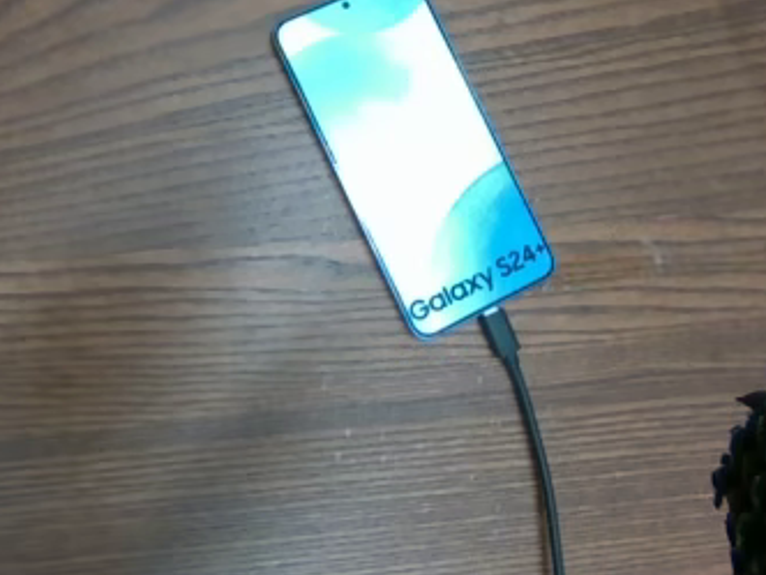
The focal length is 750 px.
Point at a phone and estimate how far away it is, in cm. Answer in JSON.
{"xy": [400, 123], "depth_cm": 34.2}
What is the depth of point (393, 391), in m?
0.336
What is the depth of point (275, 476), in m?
0.324
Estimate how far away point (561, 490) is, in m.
0.342
